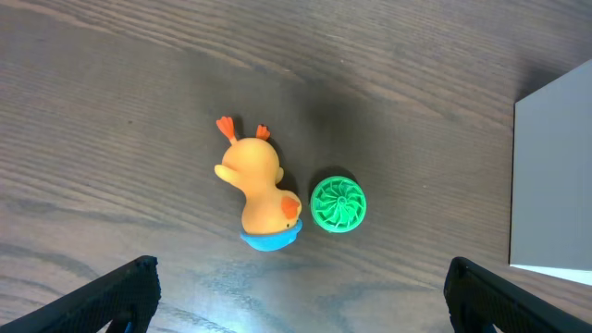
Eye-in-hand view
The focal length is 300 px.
Input: Find the depth of the point at (548, 171). Roughly is fine.
Output: 278mm
Input: Find the depth of the point at (21, 150). Roughly is fine.
Output: 287mm
Input: Find the depth of the point at (236, 157). Roughly is fine.
Output: 259mm
Input: Find the depth of the point at (300, 289). Roughly is fine.
Output: 277mm
Input: Find the depth of the point at (377, 181). Roughly is fine.
Output: 310mm
